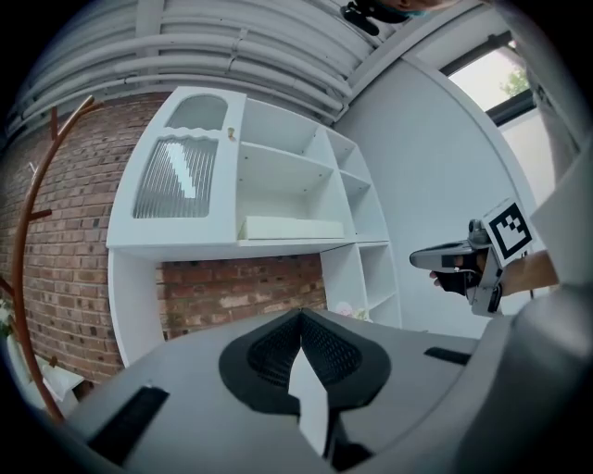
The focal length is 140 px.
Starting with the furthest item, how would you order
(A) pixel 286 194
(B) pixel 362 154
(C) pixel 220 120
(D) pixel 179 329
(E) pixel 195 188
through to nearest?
(B) pixel 362 154 > (A) pixel 286 194 > (D) pixel 179 329 > (C) pixel 220 120 > (E) pixel 195 188

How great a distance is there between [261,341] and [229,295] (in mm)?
569

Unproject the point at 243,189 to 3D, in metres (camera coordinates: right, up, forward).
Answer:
(-0.250, 0.224, 0.598)

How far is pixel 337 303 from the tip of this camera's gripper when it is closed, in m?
0.555

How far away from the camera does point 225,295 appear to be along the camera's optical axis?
522 mm

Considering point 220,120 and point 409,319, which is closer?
point 220,120

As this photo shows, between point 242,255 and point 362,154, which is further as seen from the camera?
point 362,154

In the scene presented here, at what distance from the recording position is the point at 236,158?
33.5 cm

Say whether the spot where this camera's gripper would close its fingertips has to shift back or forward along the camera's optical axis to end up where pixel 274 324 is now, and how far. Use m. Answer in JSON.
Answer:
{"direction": "back", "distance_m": 0.029}

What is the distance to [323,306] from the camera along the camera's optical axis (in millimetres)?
735

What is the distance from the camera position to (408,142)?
74.3 cm

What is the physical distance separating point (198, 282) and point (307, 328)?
1.878 feet

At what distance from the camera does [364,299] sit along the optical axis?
46.4 cm

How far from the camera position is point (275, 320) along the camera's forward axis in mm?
86

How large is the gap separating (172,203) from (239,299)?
1.488 feet

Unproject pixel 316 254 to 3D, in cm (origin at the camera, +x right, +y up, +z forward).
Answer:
(10.5, -9.1, 79.4)

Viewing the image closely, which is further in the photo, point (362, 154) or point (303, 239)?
point (362, 154)

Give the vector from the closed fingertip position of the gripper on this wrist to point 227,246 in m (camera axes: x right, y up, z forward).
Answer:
(-0.170, 0.034, 0.193)

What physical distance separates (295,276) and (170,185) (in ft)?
2.020

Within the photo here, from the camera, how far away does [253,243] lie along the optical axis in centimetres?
32.7

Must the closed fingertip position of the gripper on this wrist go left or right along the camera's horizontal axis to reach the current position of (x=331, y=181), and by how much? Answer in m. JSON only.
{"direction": "right", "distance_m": 0.137}

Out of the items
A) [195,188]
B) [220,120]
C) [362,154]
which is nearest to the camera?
[195,188]

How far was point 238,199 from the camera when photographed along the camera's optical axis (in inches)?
22.77

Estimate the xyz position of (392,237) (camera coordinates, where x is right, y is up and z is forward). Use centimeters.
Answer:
(68.2, 0.6, 90.6)

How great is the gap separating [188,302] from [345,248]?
0.666 m

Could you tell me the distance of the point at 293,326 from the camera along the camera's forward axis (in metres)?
0.094

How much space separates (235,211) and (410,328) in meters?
1.238
